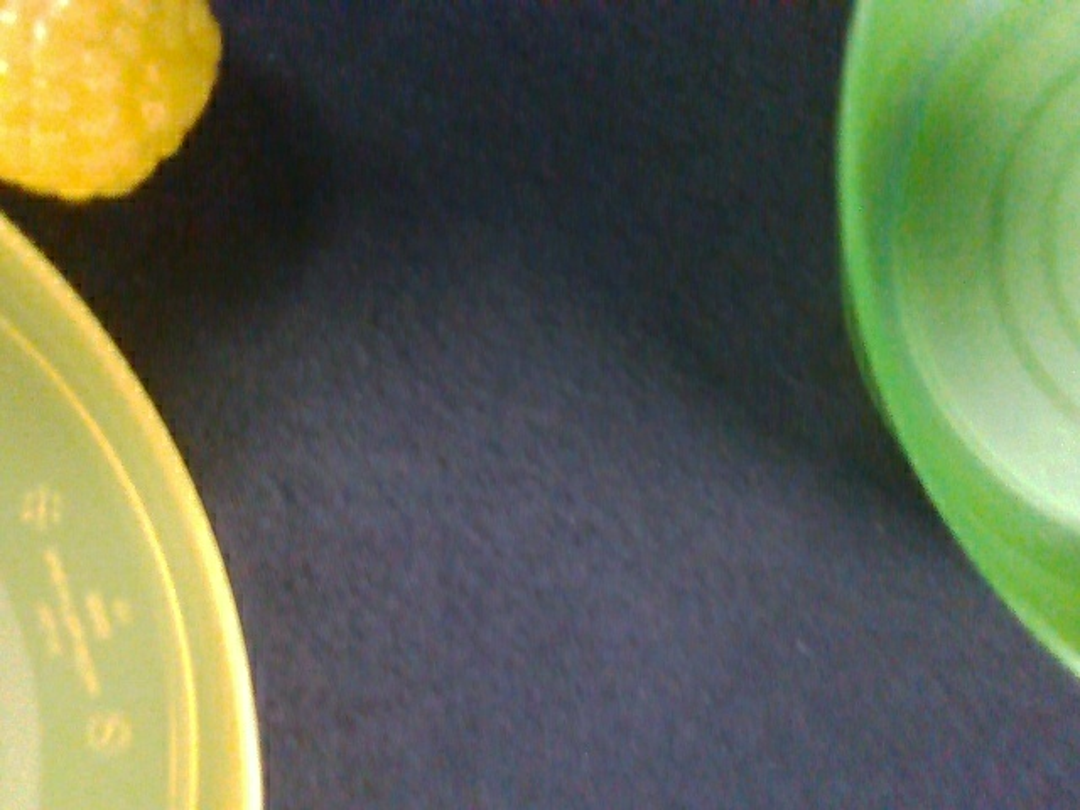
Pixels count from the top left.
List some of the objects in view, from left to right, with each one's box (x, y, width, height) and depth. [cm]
green plastic bowl: [0, 218, 262, 592]; 13.7 cm
yellow textured ball: [0, 0, 221, 201]; 11.5 cm
green plastic bowl: [839, 0, 241, 673]; 13.8 cm

